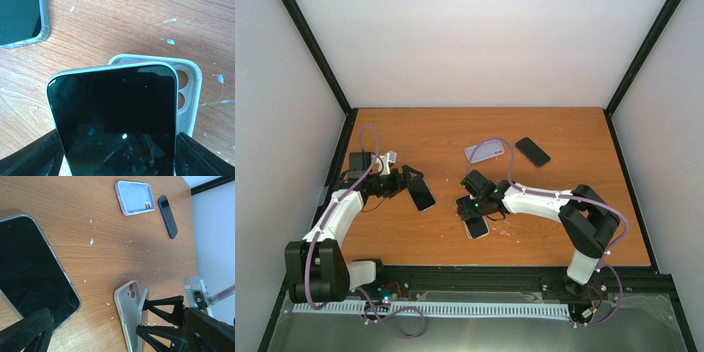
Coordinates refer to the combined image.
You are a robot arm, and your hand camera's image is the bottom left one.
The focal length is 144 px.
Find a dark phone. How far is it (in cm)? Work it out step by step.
Pixel: (168, 216)
Endpoints: (161, 196), (175, 237)
Size in pixels = √((175 - 161)² + (237 - 196)²) = 43 px
Actual size ≈ 15.0 cm
Depth = focal length × actual size / size in pixels = 144 × 15.0 / 43 = 50.2 cm
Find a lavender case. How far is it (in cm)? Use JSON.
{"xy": [134, 202], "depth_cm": 35.9}
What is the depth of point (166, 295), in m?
0.47
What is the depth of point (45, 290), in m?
0.19
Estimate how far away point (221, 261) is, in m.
0.71
